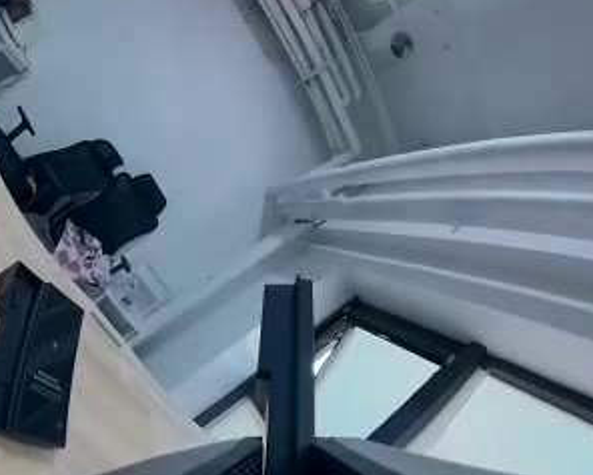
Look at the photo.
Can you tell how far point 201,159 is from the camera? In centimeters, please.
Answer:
257.3 centimeters
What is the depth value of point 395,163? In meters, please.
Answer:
1.380 meters
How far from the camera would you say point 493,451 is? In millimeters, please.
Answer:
824 millimeters
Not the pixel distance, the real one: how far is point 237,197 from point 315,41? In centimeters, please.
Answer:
151.9 centimeters
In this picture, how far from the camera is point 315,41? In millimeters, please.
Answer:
2453 millimeters
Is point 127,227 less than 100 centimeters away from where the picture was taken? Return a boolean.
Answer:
false
